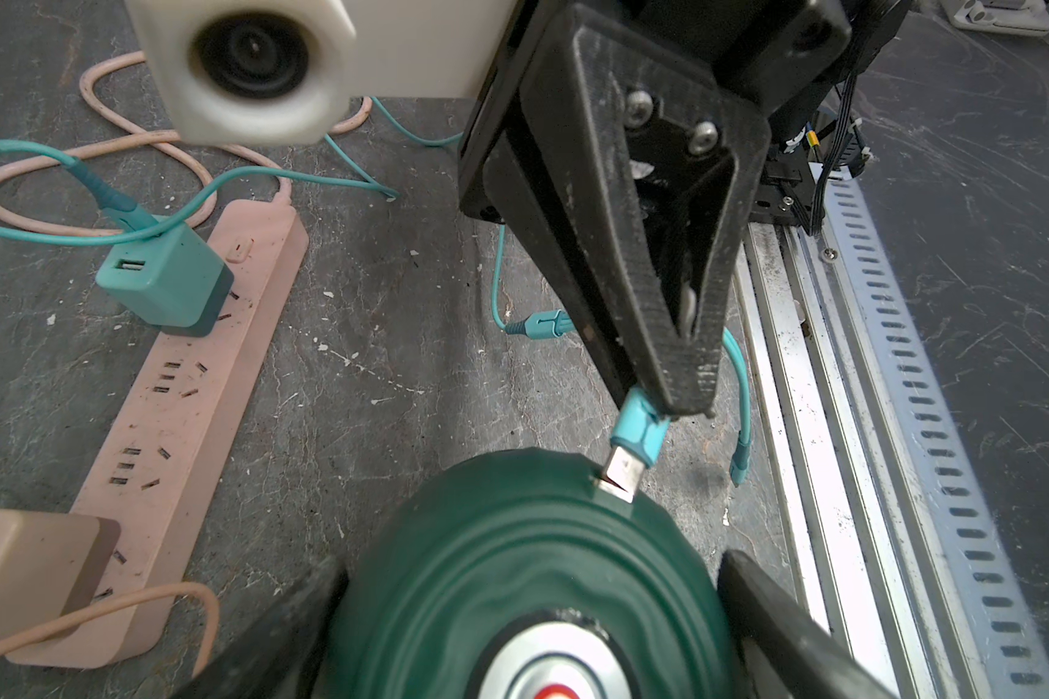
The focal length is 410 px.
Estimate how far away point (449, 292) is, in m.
0.28
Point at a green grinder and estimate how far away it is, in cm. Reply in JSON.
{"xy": [531, 610], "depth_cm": 6.7}
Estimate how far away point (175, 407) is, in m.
0.20
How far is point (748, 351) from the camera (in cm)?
28.3
